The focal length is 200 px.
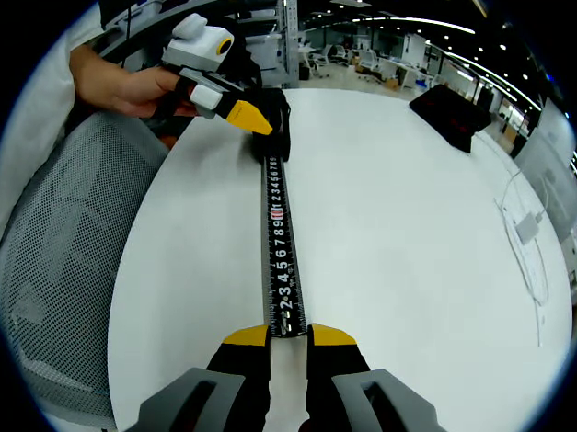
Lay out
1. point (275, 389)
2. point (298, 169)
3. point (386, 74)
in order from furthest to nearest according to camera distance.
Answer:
point (386, 74), point (298, 169), point (275, 389)

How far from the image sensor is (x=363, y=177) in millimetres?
215

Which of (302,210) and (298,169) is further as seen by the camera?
(298,169)

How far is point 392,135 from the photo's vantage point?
0.946 feet

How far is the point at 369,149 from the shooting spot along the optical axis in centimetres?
25.7

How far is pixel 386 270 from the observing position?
0.468 feet

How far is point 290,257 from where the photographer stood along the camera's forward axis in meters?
0.146

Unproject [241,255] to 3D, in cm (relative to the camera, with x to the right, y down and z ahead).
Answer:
(-3.9, 3.3, 15.8)

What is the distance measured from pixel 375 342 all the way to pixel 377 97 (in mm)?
570

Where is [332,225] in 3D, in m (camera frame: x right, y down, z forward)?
(0.040, 0.009, 0.173)

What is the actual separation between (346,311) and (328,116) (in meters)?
0.340

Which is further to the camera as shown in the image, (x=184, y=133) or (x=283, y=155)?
(x=184, y=133)

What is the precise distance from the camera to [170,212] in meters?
0.197

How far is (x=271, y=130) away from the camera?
0.217m

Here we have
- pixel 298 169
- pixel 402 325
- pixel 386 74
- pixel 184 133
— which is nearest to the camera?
pixel 402 325

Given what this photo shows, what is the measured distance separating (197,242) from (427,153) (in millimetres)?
352

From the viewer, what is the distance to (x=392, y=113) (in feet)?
1.184

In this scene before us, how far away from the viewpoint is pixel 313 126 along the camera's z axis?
30.8 cm

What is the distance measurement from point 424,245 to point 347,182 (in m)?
0.109

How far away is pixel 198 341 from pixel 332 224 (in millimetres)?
152

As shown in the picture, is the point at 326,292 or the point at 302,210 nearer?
the point at 326,292

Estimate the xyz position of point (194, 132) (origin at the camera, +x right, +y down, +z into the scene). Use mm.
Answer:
(-190, -172, 337)

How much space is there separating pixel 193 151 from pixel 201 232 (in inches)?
7.22
